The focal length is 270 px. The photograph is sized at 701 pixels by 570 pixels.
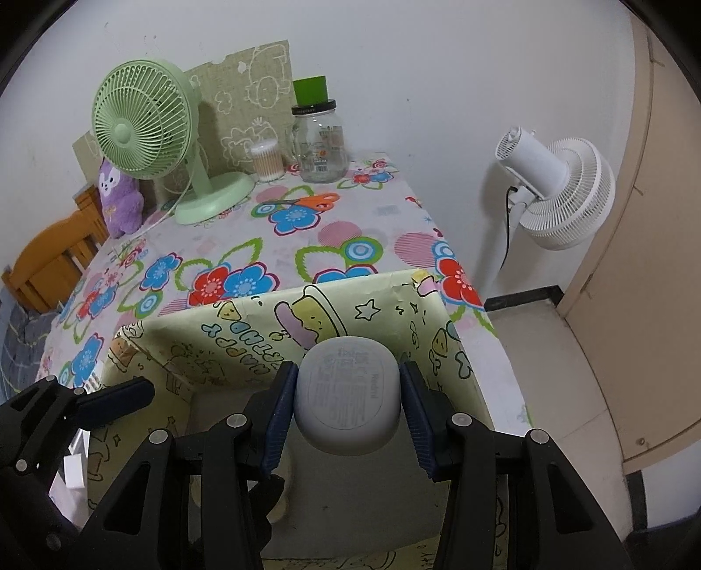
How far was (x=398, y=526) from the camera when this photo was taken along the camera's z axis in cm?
12.0

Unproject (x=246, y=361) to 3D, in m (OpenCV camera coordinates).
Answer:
(-0.065, 0.039, 0.160)

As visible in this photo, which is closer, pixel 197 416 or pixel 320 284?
pixel 320 284

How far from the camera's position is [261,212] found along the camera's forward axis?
39.0 centimetres

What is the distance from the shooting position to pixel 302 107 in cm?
33.4

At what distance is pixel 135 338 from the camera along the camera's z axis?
130mm

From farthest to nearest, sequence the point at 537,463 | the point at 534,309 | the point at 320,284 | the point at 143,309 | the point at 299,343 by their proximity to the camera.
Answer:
1. the point at 534,309
2. the point at 143,309
3. the point at 299,343
4. the point at 320,284
5. the point at 537,463

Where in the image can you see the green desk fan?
[145,127]

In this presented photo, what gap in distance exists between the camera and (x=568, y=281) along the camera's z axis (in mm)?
959

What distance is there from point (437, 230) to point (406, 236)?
0.044 metres

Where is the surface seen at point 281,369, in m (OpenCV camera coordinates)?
(-0.029, 0.029, 0.110)

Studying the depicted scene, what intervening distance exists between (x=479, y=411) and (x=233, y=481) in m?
0.085

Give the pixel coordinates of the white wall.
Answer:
(438, 66)

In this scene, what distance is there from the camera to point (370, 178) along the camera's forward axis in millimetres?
427

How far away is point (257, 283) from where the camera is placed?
285mm

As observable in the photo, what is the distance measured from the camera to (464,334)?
8.52 inches

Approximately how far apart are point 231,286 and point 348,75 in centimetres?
45.6

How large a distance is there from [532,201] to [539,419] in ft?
2.566

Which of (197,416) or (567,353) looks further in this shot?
(567,353)
